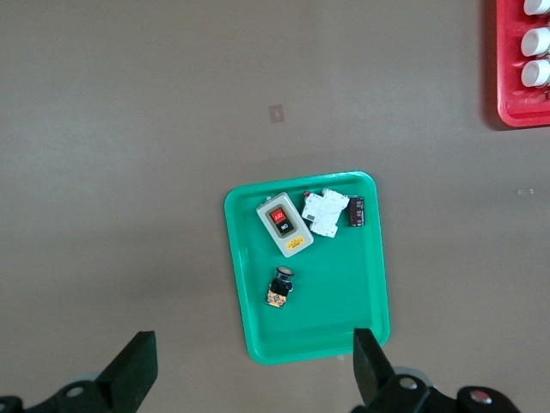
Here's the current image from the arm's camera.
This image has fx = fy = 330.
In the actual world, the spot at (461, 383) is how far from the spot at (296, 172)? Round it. 53 cm
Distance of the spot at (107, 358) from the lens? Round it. 62 cm
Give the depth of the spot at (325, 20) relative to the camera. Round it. 55 cm
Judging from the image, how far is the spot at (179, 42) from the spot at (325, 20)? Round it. 25 cm
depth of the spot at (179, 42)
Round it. 55 cm
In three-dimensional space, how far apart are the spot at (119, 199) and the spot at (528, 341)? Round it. 81 cm
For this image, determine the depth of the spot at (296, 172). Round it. 59 cm
